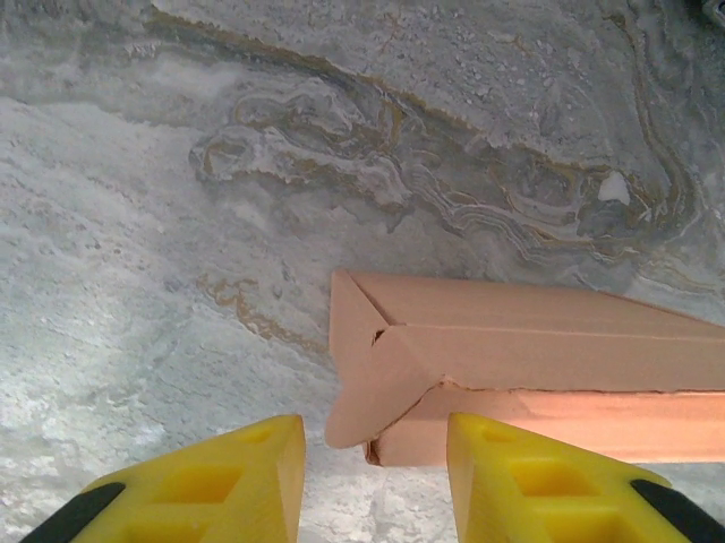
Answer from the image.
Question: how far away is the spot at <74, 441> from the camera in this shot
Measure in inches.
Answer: 7.9 in or so.

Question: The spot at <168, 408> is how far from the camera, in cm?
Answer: Looks like 21.0 cm.

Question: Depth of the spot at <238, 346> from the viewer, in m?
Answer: Approximately 0.214 m.

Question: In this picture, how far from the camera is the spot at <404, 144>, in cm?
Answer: Maybe 22.1 cm.

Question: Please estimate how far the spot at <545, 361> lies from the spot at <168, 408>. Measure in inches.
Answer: About 6.8 in apart.

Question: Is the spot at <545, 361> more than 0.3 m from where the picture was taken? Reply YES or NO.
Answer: NO

